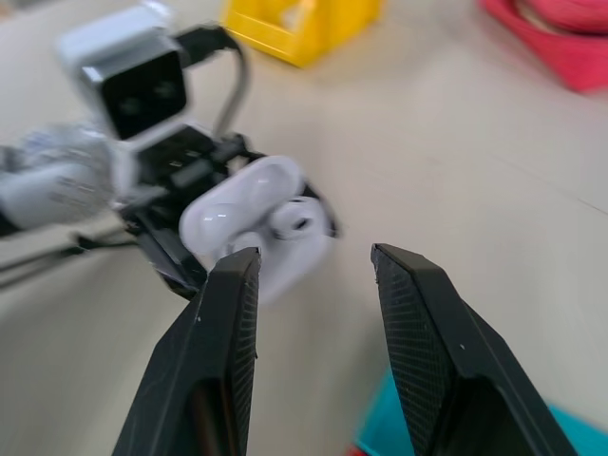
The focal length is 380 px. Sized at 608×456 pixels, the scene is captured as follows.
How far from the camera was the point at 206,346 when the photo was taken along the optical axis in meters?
0.061

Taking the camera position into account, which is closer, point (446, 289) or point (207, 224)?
point (446, 289)

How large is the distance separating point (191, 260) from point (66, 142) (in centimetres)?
14.2

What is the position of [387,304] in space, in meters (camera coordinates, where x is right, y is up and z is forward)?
(0.022, -0.019, 0.092)

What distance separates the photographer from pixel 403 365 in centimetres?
7.8

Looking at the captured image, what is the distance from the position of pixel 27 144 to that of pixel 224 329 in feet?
0.820

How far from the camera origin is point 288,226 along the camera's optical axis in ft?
0.577

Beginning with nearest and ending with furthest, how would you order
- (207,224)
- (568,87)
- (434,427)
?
(434,427) < (207,224) < (568,87)

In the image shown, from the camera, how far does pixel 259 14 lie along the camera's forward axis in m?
0.449

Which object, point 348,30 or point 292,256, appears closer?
point 292,256

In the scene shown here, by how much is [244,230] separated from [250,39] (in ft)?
1.091

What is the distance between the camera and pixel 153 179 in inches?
7.71

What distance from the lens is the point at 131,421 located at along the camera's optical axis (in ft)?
0.180

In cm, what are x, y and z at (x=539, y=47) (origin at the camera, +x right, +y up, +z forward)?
(24.2, 17.8, 37.3)

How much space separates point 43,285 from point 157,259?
154 mm

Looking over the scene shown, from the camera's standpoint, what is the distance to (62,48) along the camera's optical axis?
0.167 metres

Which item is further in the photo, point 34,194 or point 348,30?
point 348,30

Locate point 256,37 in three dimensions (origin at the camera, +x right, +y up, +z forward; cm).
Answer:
(-4.7, 21.0, 41.8)

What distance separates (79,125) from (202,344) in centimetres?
24.8

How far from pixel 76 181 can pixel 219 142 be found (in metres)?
0.103

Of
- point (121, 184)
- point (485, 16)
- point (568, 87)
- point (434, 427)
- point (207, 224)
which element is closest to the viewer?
point (434, 427)

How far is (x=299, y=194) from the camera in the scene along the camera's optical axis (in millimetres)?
181

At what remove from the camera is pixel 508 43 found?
41.5cm
